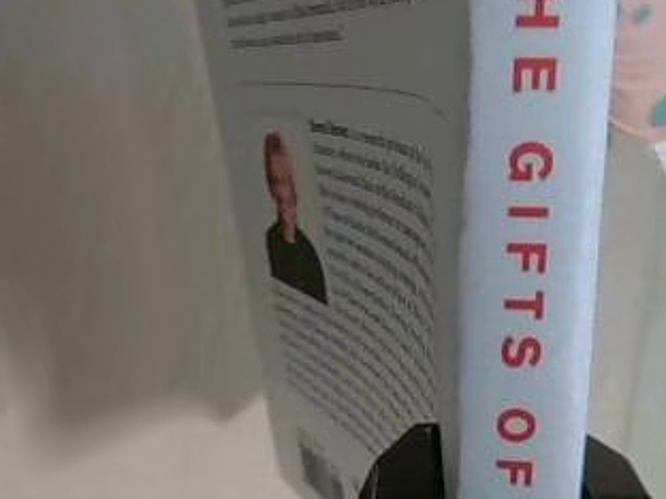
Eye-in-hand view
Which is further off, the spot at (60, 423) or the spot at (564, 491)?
The spot at (60, 423).
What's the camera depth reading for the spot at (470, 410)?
Approximately 7.2 centimetres.
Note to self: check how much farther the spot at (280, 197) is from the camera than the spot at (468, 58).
Approximately 9.9 centimetres.
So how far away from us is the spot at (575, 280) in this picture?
Approximately 7.0 centimetres.
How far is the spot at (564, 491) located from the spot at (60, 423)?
Approximately 13.7 centimetres.
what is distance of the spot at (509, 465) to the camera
Approximately 7.2 centimetres.
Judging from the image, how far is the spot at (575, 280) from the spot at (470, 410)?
Approximately 1.4 centimetres.
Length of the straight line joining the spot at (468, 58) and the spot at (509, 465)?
Approximately 3.3 centimetres.
